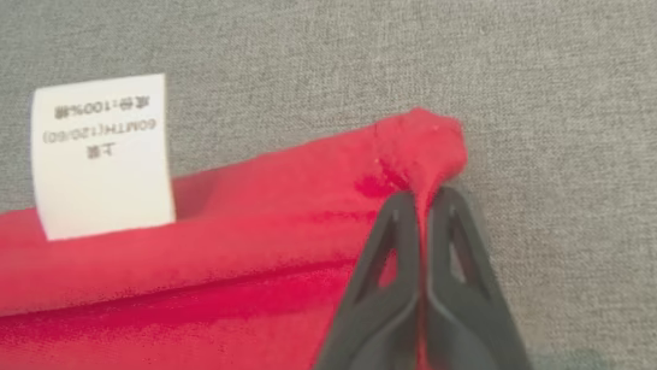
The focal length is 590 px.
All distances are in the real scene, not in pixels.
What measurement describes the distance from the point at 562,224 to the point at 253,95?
109mm

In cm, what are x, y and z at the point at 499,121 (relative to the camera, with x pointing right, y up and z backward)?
(5.1, 1.9, -17.2)

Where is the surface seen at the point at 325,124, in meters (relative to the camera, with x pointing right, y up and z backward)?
(-0.001, 0.019, -0.190)

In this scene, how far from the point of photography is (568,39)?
0.577 ft

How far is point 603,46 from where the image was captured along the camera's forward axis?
171 mm

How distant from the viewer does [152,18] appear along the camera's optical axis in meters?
0.236

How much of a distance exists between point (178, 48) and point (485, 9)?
4.41 inches

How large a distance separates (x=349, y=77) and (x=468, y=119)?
0.141 ft

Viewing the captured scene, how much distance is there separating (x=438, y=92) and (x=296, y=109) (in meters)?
0.047

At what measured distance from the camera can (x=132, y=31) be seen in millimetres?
236

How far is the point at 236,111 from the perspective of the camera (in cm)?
20.3

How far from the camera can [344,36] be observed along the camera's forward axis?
0.203 m

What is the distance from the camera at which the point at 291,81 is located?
0.201 metres

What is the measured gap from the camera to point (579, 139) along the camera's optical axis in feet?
0.531

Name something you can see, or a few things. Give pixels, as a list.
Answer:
- garment (0, 297)
- white care label (104, 158)
